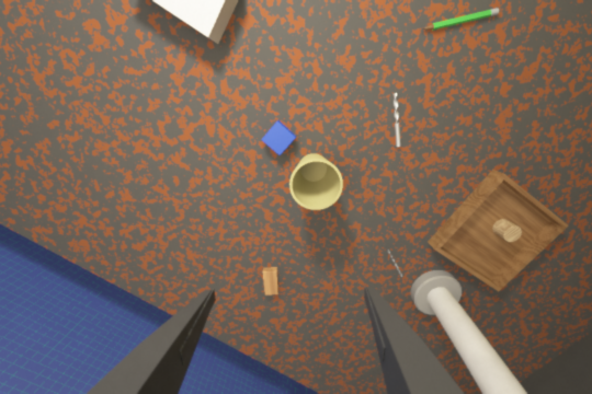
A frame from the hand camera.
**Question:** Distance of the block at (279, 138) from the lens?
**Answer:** 38.8 centimeters.

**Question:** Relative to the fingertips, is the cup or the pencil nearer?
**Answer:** The cup.

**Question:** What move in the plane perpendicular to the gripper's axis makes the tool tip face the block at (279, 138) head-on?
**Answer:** Left 3.6 centimeters, then up 3.6 centimeters.

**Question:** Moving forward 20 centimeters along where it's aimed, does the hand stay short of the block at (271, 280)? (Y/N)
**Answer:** Y.

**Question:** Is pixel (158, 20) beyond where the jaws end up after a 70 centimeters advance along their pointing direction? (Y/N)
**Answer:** N.

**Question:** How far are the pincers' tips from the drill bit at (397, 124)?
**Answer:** 34.9 centimeters.

